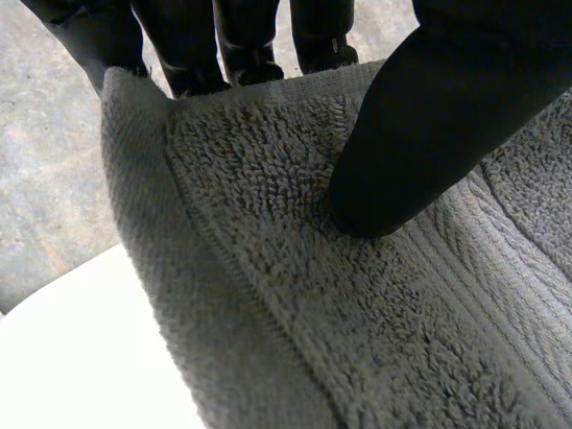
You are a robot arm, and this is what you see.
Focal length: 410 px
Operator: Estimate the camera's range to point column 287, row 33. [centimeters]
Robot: 53.7cm.
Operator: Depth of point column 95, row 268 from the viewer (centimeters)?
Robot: 50.9cm.
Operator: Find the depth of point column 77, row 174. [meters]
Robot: 0.523m.
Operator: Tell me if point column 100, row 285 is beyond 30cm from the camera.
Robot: Yes.
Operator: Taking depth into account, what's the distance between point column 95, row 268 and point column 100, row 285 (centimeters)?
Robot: 7.2cm.
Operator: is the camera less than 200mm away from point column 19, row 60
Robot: No.
